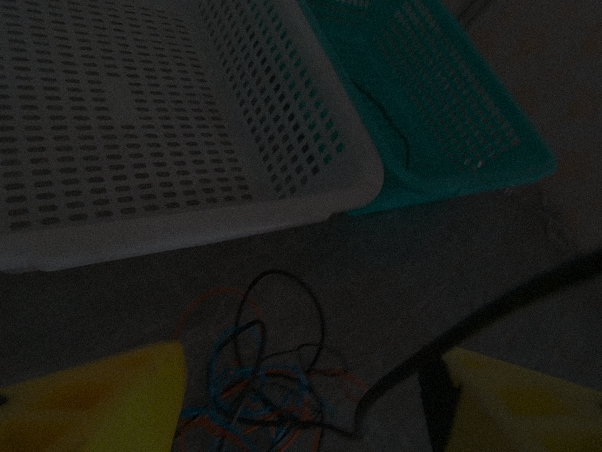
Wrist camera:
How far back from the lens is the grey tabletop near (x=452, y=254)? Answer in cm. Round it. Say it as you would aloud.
Forty-one centimetres.
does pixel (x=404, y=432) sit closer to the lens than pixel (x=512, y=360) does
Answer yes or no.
Yes.
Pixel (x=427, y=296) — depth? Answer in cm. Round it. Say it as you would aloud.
Thirty-six centimetres.
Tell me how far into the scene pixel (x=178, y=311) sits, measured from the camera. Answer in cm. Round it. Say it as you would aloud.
Twenty-five centimetres.
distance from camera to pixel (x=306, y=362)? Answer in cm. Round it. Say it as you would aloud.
Twenty-eight centimetres.
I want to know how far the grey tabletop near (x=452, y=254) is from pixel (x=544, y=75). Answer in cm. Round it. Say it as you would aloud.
Forty-three centimetres.
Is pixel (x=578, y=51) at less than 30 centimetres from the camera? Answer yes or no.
No.
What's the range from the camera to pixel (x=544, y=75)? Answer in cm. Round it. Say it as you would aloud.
Sixty-two centimetres.
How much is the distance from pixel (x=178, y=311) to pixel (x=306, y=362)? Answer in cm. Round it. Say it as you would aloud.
Ten centimetres.
